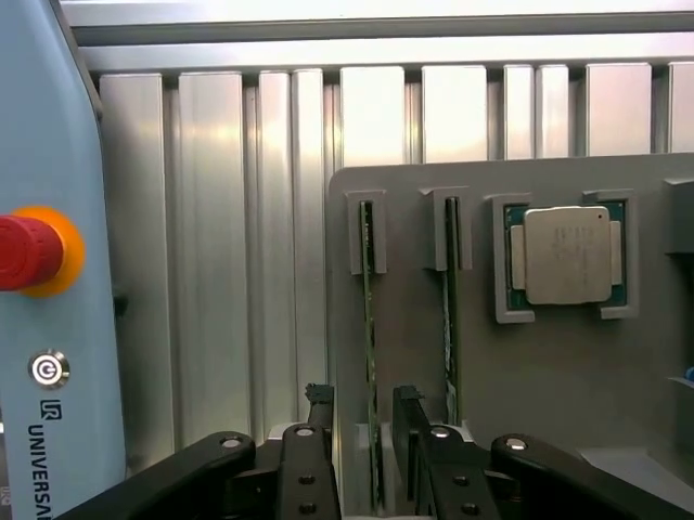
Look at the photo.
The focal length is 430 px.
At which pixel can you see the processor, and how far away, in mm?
(565,254), 188 millimeters
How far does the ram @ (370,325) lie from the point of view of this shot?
188 millimeters
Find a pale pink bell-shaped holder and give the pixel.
I can't see the pale pink bell-shaped holder here.
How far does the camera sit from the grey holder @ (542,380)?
204 millimeters
